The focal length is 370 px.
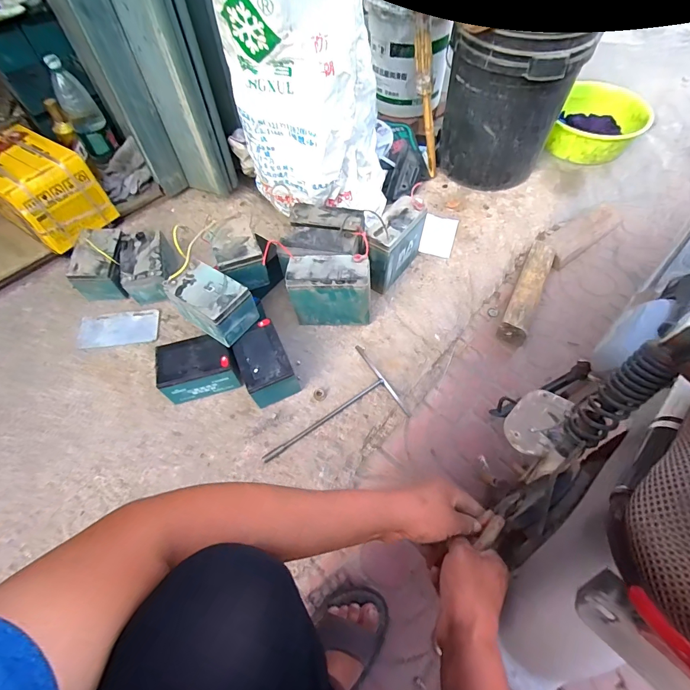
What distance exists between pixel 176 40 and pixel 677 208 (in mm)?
1493

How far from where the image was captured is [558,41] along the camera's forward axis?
2.808 ft

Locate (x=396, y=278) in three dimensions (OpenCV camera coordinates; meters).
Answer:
(0.136, -0.177, 0.992)

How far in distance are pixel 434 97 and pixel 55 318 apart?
139.4 cm

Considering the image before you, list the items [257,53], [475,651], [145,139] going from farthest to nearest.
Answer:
[145,139]
[257,53]
[475,651]

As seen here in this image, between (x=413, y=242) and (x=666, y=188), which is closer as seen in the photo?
(x=413, y=242)

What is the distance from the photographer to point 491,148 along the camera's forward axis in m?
1.079

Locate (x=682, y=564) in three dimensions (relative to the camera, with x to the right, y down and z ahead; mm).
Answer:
(162, 105, 179)

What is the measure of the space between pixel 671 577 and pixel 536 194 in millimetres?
1245

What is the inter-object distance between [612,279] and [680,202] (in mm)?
469

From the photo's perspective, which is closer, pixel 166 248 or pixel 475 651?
pixel 475 651

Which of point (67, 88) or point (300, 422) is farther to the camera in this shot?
point (67, 88)

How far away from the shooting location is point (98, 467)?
743mm

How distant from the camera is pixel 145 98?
0.965 metres

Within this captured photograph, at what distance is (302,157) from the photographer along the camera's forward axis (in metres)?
0.896

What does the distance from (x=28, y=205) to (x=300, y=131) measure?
658 millimetres

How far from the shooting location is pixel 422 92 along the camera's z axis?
109.0 cm

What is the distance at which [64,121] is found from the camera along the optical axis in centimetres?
113.6

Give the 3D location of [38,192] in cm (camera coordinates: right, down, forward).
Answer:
(-74.1, -36.9, 90.3)

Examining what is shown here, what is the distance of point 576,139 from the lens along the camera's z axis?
120.1 centimetres

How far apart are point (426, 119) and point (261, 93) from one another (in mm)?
576

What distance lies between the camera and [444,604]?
1.211 feet

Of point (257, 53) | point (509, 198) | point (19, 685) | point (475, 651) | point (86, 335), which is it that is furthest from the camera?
point (509, 198)
